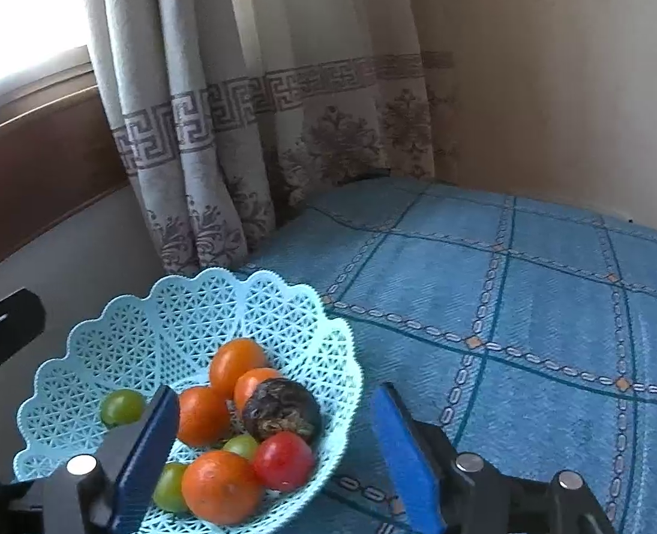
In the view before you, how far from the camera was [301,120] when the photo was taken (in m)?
0.425

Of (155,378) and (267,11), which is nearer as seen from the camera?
(155,378)

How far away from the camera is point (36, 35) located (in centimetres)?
26.9

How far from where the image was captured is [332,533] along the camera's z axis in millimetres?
156

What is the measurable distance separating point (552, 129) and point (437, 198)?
2.308 feet

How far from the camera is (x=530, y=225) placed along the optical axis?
381mm

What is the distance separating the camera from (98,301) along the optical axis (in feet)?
1.078

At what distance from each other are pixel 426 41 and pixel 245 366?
0.992 meters

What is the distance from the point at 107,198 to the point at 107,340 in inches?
6.41

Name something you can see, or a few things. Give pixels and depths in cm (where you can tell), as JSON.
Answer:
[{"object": "light blue lattice basket", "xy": [159, 290], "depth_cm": 26.6}, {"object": "pale wall", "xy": [579, 80]}, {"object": "blue checked cloth", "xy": [549, 332], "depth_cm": 24.8}, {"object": "dark wrinkled fruit", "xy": [282, 413], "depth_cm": 17.1}]

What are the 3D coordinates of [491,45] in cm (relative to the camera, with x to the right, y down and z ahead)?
(47.1, -61.4, 82.4)

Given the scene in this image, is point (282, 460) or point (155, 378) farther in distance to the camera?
point (155, 378)

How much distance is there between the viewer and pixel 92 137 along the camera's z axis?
295mm

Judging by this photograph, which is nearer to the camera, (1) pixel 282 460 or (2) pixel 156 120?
(1) pixel 282 460

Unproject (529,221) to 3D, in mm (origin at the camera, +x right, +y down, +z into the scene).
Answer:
(239, -57, 390)

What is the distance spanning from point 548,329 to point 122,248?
1.332 feet

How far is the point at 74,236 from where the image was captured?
0.982 feet

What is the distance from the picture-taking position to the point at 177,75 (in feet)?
0.786
